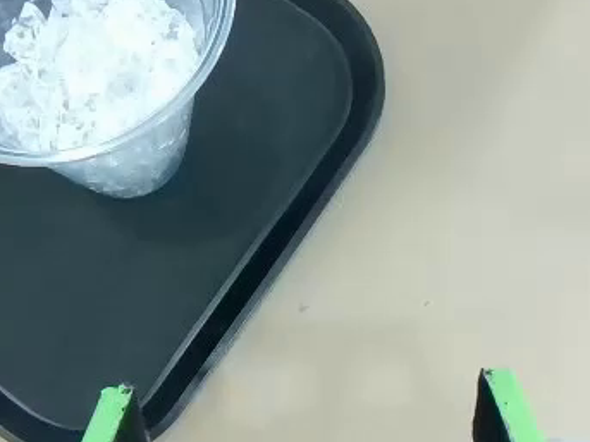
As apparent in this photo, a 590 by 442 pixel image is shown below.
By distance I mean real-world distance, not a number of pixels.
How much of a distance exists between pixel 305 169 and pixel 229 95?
0.168 ft

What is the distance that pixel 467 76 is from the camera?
0.316 metres

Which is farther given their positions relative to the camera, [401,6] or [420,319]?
[401,6]

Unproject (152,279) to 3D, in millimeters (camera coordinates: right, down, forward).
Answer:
(-65, 27, 276)

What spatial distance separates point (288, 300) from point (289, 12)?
0.474ft

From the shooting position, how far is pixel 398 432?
0.933 feet

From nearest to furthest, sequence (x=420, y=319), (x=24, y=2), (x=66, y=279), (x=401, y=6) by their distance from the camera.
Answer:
(x=24, y=2) → (x=66, y=279) → (x=420, y=319) → (x=401, y=6)

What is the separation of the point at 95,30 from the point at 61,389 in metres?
0.168

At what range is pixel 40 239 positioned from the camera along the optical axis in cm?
27.1

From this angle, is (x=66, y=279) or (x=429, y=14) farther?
(x=429, y=14)

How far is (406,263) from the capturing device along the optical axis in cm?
29.6

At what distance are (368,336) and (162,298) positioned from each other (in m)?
0.098

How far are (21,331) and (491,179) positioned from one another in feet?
0.798

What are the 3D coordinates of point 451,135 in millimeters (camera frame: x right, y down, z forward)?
(81, -44, 310)

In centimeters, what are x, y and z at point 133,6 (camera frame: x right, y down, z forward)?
(-4.9, -6.6, 17.7)

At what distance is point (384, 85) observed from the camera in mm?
308

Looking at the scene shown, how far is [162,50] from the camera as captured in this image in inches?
6.79

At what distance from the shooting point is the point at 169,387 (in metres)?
0.266

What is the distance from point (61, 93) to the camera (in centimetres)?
17.1

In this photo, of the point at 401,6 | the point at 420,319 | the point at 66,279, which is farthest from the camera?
the point at 401,6

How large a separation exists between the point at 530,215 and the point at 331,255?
11.0 centimetres

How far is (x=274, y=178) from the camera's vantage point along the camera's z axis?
0.290 m
